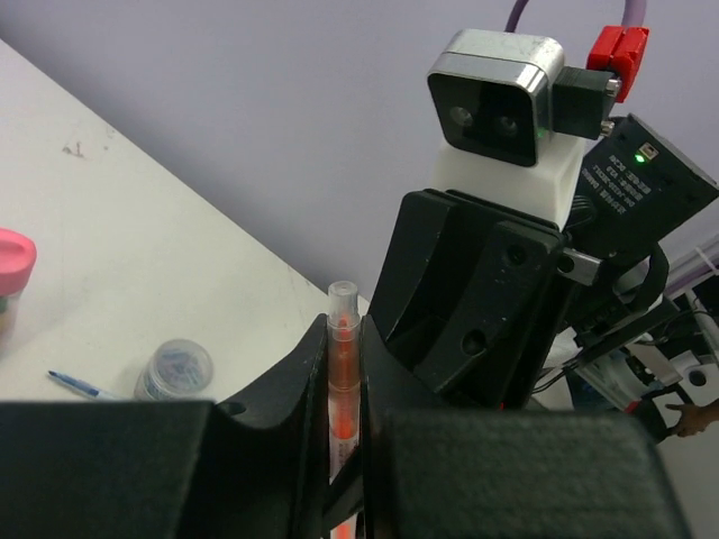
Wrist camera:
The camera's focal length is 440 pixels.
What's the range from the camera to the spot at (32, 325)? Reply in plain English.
It's 401 mm away.
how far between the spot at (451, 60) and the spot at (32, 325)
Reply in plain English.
That's roughly 440 mm.
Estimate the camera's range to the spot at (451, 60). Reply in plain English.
Roughly 148 mm.
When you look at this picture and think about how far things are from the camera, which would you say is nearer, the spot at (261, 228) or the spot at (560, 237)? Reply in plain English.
I'd say the spot at (560, 237).
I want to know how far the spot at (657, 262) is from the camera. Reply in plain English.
The depth is 243 mm.
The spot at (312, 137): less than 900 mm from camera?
Yes.
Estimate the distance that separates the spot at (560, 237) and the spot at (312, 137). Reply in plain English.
554 mm or so.
